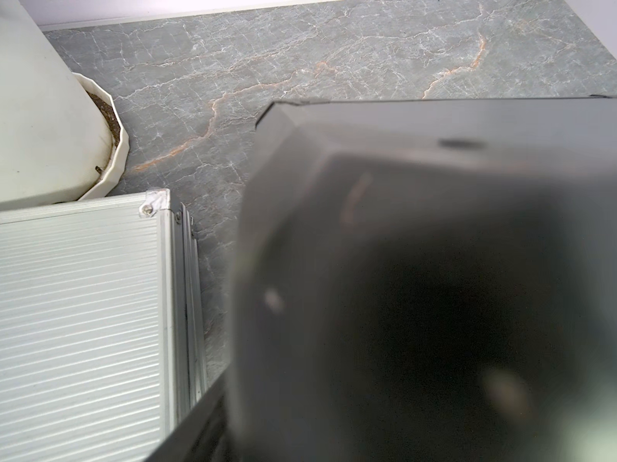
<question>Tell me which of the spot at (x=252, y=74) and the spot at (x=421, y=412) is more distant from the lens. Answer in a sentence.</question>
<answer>Out of the spot at (x=252, y=74) and the spot at (x=421, y=412), the one further from the camera is the spot at (x=252, y=74).</answer>
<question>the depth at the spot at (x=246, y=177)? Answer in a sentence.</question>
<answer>The scene depth at the spot at (x=246, y=177) is 26.5 cm.</answer>
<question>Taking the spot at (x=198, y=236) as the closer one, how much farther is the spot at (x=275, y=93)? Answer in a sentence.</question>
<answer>The distance from the camera to the spot at (x=275, y=93) exceeds that to the spot at (x=198, y=236) by 6.4 cm.</answer>
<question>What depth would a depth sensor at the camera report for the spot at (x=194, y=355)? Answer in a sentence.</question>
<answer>From the lens, the spot at (x=194, y=355) is about 18.4 cm away.</answer>
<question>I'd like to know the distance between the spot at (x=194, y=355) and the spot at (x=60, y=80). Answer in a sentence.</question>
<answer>The distance separating the spot at (x=194, y=355) and the spot at (x=60, y=80) is roughly 21.2 cm.</answer>
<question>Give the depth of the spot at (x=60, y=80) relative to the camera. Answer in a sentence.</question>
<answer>From where the picture was taken, the spot at (x=60, y=80) is about 19.7 cm away.</answer>
